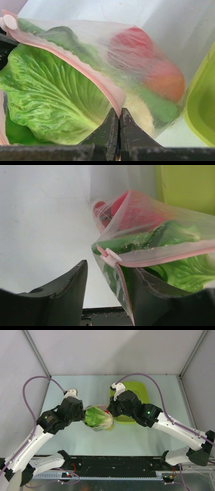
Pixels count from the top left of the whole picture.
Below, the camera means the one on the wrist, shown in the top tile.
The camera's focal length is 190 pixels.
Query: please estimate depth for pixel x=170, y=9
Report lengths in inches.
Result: 18.0
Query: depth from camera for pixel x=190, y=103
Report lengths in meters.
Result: 0.335
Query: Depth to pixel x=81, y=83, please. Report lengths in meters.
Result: 0.184
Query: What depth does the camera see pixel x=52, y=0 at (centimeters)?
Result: 58.6
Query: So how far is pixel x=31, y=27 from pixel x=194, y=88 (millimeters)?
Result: 275
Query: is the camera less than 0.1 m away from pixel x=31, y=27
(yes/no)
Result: no
